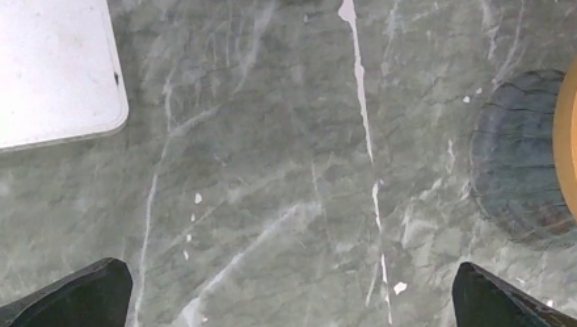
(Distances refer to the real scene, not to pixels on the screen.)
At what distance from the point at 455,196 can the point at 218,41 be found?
166mm

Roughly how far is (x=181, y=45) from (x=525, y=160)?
203 mm

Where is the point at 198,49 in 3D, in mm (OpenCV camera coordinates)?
(-46, -59, 303)

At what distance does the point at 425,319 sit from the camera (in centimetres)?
33.1

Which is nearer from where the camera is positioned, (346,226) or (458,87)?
(346,226)

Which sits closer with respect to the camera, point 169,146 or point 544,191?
point 169,146

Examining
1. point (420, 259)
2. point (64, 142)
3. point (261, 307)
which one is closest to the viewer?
point (64, 142)

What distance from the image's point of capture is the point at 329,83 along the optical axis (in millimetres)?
322

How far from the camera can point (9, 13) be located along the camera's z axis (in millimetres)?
257

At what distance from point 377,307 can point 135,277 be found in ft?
0.45

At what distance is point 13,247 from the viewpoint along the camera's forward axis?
0.892 feet

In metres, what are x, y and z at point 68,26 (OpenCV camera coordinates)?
(-0.099, -0.061, 0.264)

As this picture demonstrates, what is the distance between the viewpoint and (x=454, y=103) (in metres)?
0.34

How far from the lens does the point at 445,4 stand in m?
0.35

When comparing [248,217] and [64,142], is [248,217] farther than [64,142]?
Yes

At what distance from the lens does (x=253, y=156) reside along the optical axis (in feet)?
1.01

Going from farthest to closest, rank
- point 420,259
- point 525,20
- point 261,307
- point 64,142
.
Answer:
point 525,20 → point 420,259 → point 261,307 → point 64,142

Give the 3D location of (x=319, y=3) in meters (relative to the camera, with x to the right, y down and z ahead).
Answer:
(0.018, -0.089, 0.324)

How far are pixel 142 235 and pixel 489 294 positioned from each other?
0.21 meters

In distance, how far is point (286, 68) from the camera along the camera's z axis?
1.036 feet

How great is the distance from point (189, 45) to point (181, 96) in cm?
2.7

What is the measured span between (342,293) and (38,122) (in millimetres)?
179

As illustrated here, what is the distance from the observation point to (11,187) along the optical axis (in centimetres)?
27.3
